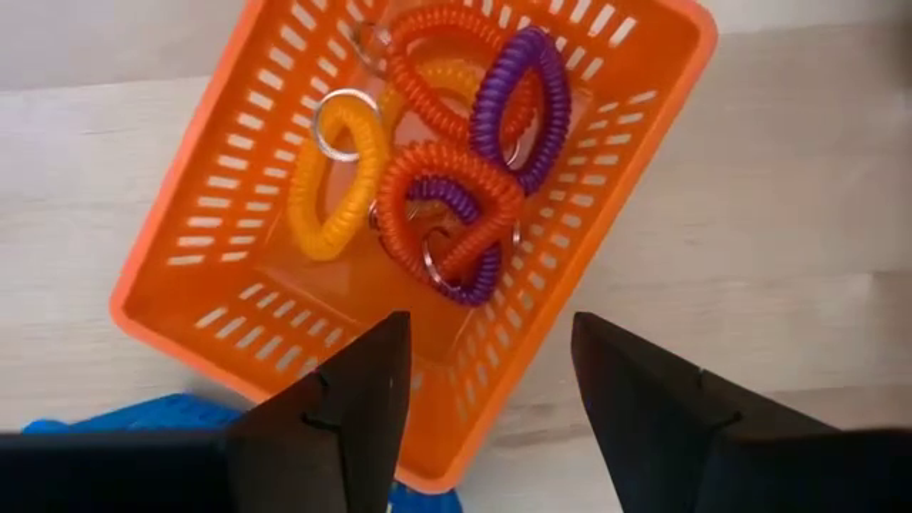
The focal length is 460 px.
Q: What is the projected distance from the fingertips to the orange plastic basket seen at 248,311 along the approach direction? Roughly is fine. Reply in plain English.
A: Still 0.05 meters.
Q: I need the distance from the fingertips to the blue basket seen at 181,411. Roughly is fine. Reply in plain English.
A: Looks like 0.14 meters.
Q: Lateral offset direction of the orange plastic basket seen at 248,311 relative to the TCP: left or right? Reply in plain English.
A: Left, that's it.
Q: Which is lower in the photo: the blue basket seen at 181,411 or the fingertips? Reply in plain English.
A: In the photo, the blue basket seen at 181,411 appears lower than the fingertips.
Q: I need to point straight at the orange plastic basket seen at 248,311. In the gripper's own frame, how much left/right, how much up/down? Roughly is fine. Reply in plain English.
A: The gripper should go 0.08 meters to the left and 0.02 meters down.
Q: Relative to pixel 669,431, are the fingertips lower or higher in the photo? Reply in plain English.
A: The fingertips are higher in the photo.
